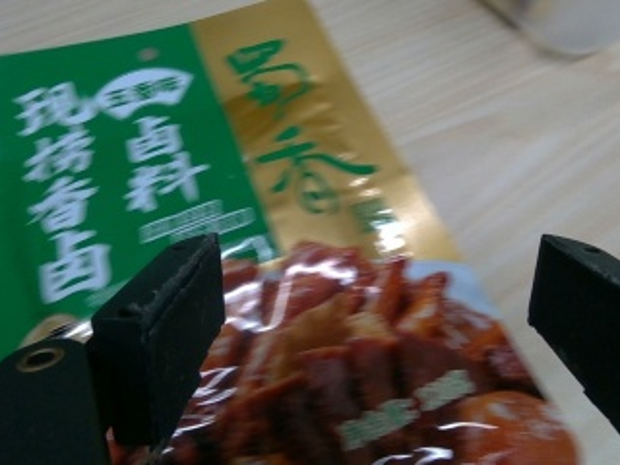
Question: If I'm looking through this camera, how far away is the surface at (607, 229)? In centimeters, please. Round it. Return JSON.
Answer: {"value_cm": 16}

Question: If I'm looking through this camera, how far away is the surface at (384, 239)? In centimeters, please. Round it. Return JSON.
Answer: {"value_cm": 15}

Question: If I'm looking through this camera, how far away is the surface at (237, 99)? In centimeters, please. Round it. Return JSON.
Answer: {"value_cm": 18}

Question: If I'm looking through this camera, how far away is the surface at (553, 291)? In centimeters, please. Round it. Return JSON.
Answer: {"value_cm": 8}

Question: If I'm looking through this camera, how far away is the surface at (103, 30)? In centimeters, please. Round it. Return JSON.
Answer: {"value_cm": 22}

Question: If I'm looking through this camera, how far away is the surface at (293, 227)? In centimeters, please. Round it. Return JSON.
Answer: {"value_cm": 15}

